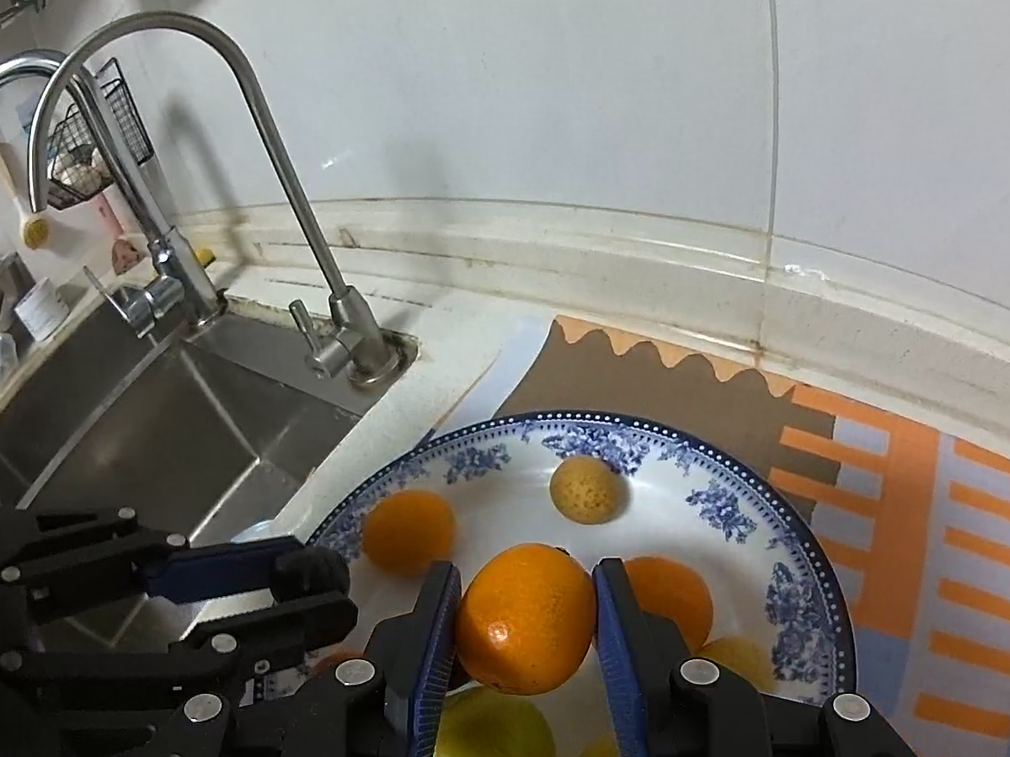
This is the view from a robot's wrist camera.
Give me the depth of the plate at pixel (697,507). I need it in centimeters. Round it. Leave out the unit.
19
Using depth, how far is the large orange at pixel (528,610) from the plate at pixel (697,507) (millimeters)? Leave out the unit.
110
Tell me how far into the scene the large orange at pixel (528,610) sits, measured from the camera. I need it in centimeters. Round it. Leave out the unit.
10
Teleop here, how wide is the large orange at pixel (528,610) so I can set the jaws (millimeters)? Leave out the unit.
30
